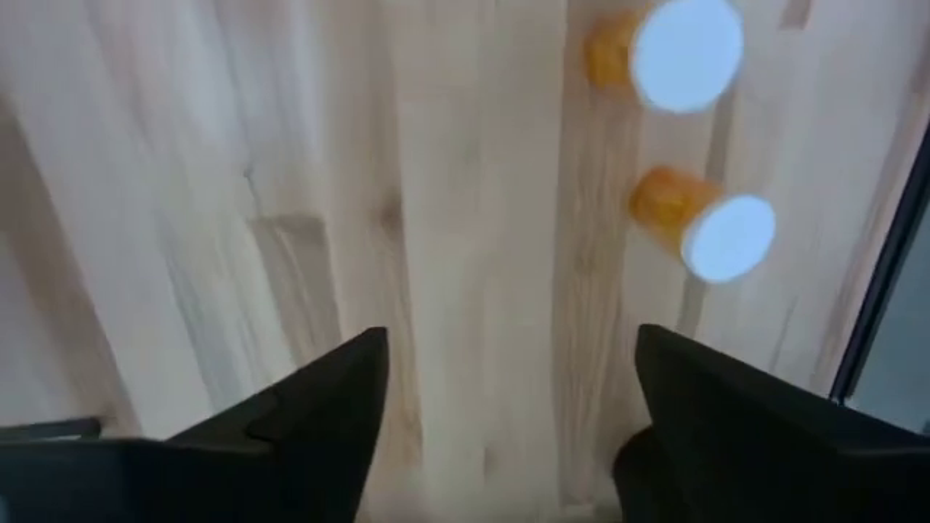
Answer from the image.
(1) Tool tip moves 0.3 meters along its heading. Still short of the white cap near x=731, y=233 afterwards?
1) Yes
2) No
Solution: 2
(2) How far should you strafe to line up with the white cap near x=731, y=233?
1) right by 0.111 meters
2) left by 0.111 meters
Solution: 1
